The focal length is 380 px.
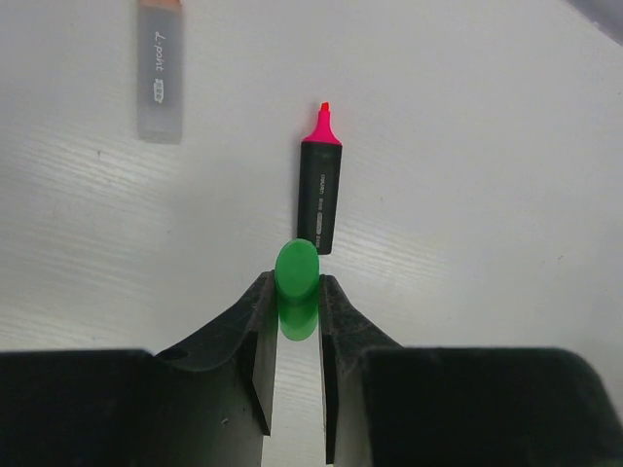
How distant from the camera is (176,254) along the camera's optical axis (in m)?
0.237

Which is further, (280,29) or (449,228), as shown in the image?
(449,228)

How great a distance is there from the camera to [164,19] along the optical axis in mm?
213

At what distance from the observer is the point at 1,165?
20.5 cm

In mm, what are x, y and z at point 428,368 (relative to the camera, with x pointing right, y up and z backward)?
(10, -11, -33)

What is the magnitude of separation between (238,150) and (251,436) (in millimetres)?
201

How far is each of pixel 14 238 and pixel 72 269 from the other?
0.109ft

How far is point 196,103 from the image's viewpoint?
23.2 cm

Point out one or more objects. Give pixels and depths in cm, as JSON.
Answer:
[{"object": "green cap", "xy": [297, 270], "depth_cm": 13.2}]

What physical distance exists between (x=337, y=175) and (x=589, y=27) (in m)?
0.263

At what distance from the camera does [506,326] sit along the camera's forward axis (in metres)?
0.321

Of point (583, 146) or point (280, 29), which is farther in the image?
point (583, 146)

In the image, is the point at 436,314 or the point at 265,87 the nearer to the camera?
the point at 265,87

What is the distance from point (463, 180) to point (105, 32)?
258 millimetres

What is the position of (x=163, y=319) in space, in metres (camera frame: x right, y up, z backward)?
(-0.095, -0.051, -0.238)

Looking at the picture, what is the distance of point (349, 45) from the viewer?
0.257 metres

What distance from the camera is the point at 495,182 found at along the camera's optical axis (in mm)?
303

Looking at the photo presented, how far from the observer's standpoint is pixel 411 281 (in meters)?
0.289
